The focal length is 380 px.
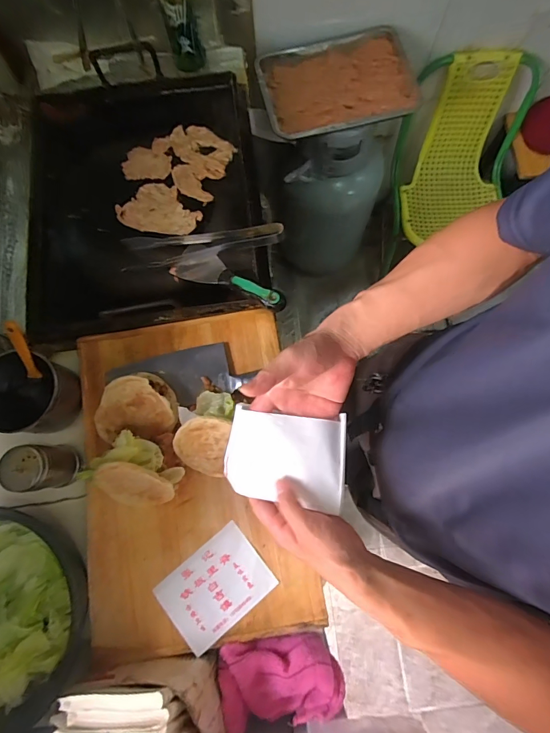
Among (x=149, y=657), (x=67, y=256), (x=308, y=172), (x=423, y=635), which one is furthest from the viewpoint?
(x=308, y=172)

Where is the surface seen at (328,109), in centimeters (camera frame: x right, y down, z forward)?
(11.5, -55.4, 82.4)

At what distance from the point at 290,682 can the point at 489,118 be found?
4.155 feet

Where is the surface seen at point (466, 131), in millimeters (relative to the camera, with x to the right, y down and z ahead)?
(507, -621, 1009)

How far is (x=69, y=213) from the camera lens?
70.6 centimetres

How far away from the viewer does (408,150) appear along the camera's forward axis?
1.107m

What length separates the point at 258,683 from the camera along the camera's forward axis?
19.26 inches

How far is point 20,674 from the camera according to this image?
462mm

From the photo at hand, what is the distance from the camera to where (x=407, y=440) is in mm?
392

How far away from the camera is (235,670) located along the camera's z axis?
48.3cm

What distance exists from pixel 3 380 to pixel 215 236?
1.328 ft

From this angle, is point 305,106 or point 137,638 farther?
point 305,106

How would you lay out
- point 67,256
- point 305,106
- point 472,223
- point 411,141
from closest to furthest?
point 472,223, point 67,256, point 305,106, point 411,141

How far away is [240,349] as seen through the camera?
615 millimetres

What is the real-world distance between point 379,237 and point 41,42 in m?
1.038

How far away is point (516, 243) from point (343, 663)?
50.14 inches

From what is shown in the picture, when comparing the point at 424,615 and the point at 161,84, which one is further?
the point at 161,84

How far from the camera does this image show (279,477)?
418mm

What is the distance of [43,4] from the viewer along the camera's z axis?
2.231 ft

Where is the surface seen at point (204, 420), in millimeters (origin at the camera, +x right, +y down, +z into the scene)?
(-96, 73, 519)

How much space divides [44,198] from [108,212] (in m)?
0.114

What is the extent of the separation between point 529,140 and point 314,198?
2.035 ft

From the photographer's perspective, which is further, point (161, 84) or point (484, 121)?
point (484, 121)
